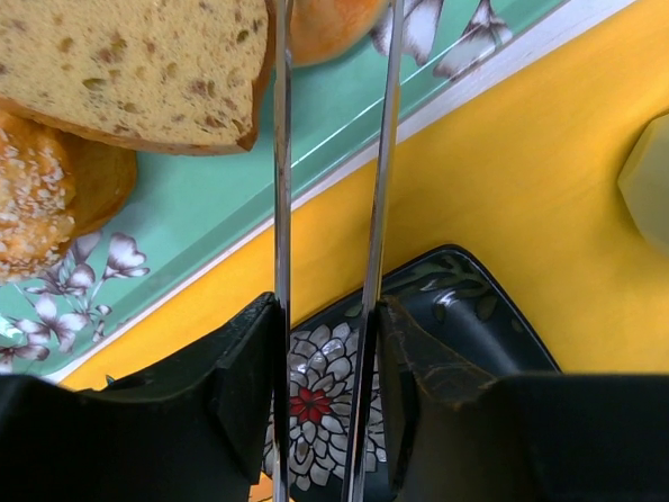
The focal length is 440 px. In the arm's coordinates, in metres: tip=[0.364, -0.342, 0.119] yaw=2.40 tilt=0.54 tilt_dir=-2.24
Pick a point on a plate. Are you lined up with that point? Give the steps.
Plate: at (190, 207)
Going straight down, the gripper lands at: (343, 223)
Offset right in the image ≈ -0.086 m
Offset up in the image ≈ 0.007 m
Image right, in the arm's axes = (cos(yaw), sin(yaw)) = (cos(2.40), sin(2.40)) = (-0.737, 0.675)
Image up, in the arm's axes = (-sin(yaw), cos(yaw)) = (-0.675, -0.737)
Move = offset right × image right + offset up × image up = -0.086 × (-0.737, 0.675) + 0.007 × (-0.675, -0.737) = (0.059, -0.063) m
Target = tip + move = (0.364, -0.342) + (0.059, -0.063) = (0.423, -0.405) m
Distance to move = √(0.059² + (-0.063)²) = 0.086 m
Lined up (within 0.02 m)? 0.086 ≥ 0.02, so no
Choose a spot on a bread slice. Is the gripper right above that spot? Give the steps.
Bread slice: at (141, 64)
Going straight down, the gripper lands at: (343, 223)
Offset right in the image ≈ -0.064 m
Offset up in the image ≈ 0.076 m
Image right, in the arm's axes = (cos(yaw), sin(yaw)) = (cos(2.40), sin(2.40)) = (-0.737, 0.675)
Image up, in the arm's axes = (-sin(yaw), cos(yaw)) = (-0.675, -0.737)
Move = offset right × image right + offset up × image up = -0.064 × (-0.737, 0.675) + 0.076 × (-0.675, -0.737) = (-0.004, -0.099) m
Target = tip + move = (0.364, -0.342) + (-0.004, -0.099) = (0.360, -0.441) m
Distance to move = √((-0.004)² + (-0.099)²) = 0.099 m
Lined up (within 0.02 m)? 0.099 ≥ 0.02, so no
